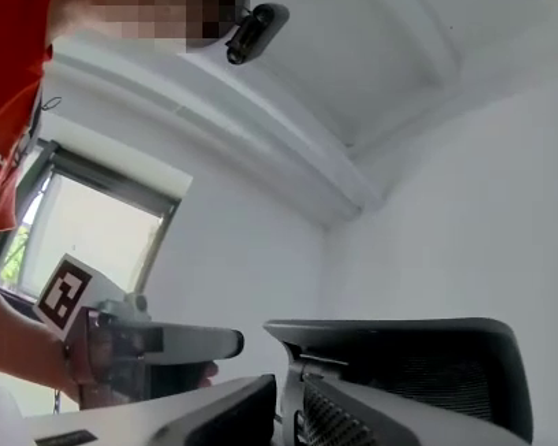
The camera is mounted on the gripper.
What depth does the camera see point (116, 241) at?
From the look of it, point (116, 241) is 3.6 ft from the camera.
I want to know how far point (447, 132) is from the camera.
In camera coordinates, point (447, 132) has a depth of 4.2 ft.
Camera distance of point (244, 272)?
The depth of point (244, 272) is 3.8 ft.
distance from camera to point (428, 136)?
The image puts point (428, 136) at a depth of 4.6 ft.
